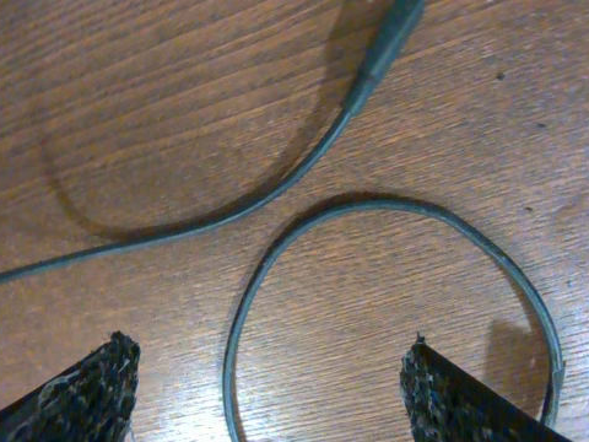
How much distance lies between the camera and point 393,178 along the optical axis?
0.139m

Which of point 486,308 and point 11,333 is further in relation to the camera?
point 11,333

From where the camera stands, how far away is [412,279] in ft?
0.477

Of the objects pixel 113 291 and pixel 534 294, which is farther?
pixel 113 291

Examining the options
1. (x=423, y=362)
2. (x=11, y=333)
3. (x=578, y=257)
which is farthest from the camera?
(x=11, y=333)

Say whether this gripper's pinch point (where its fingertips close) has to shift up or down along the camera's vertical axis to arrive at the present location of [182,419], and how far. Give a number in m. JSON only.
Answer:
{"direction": "down", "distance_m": 0.054}

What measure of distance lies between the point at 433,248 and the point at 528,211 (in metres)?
0.032

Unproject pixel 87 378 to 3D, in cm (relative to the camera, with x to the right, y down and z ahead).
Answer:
(-3.8, 2.9, 7.1)

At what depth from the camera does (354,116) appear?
13.6 centimetres

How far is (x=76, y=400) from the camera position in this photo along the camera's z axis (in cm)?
6.7

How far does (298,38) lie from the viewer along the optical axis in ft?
0.439

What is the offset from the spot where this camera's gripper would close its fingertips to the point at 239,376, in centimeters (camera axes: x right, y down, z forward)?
(-1.8, 3.1, 7.0)

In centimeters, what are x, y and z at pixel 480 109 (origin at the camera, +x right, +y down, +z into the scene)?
(6.0, -3.6, 13.0)

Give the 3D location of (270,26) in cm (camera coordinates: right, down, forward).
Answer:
(-0.8, -6.6, 13.4)

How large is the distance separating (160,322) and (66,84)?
102 mm

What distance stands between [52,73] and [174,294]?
99mm

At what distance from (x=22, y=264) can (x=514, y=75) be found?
0.671ft

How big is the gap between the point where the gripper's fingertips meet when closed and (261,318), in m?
0.063

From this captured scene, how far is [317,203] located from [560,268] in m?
0.085

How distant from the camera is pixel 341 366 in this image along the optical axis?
157 mm

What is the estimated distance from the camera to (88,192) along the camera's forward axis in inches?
6.20

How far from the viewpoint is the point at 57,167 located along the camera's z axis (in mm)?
157

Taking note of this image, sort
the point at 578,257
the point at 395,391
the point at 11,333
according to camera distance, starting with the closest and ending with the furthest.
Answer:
the point at 578,257 < the point at 395,391 < the point at 11,333

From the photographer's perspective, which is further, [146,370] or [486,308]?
[146,370]

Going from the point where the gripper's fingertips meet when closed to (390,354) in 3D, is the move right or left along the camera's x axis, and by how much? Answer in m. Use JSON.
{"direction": "right", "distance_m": 0.041}

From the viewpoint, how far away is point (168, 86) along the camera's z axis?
144 millimetres

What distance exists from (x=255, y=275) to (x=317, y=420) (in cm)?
6.7
